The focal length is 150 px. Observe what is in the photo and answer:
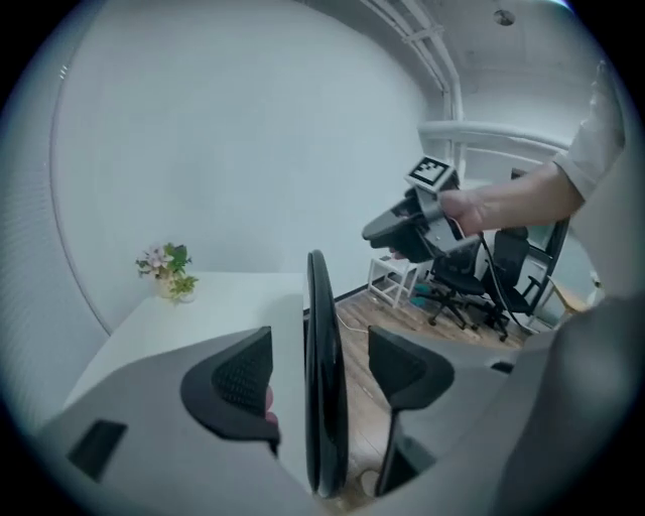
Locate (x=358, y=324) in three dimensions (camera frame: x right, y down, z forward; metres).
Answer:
(0.351, 0.638, 1.317)

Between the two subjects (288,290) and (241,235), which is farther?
(241,235)

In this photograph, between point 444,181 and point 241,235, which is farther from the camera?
point 241,235

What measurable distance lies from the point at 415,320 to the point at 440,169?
1603mm

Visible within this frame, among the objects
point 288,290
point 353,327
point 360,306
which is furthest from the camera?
point 360,306

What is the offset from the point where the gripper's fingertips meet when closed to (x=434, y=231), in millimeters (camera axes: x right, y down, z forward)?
(167, -90, 90)

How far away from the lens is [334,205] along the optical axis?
3.647 feet

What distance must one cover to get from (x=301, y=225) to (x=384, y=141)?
111.3 centimetres

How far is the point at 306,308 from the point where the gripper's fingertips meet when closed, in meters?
1.322

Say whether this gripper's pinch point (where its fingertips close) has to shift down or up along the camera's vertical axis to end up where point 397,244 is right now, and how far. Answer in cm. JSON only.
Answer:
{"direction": "up", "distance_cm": 7.2}

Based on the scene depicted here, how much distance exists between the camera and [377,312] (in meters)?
1.453

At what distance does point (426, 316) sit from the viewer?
137.8cm

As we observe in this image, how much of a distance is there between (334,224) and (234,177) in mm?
763

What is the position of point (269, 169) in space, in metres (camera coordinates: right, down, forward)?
(-0.288, -0.486, 0.775)

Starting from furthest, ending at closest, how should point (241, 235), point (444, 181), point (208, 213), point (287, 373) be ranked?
point (241, 235) > point (208, 213) > point (287, 373) > point (444, 181)

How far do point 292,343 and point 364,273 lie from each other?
1452 millimetres

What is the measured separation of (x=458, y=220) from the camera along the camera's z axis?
18.2 cm

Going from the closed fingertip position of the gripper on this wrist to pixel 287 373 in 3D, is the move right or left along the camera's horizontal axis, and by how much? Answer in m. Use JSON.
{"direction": "left", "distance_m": 0.073}

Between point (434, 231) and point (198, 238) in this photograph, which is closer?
point (434, 231)

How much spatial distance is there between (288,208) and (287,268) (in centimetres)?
42.9

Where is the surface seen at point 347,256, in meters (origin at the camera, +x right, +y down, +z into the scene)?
(0.249, 0.011, 1.397)

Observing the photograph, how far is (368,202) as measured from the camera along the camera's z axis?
1.303 metres

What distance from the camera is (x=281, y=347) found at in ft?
1.022

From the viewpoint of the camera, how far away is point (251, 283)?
0.537 m

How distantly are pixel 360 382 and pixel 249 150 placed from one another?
155.9cm

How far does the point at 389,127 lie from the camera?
44.13 inches

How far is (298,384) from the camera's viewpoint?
0.773 ft
